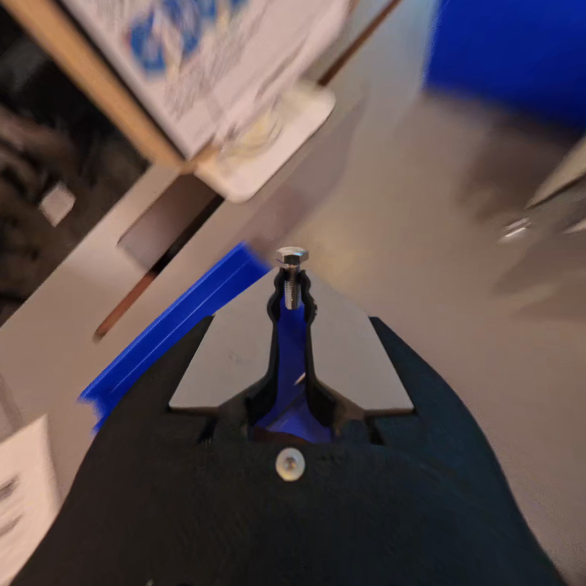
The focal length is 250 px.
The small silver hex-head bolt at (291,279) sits 14 centimeters from the camera.
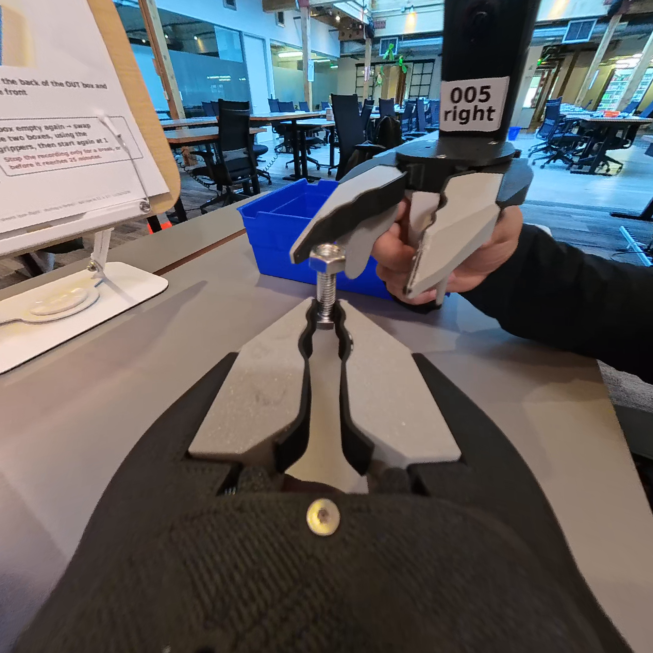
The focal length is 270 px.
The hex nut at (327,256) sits 12 centimeters from the camera.
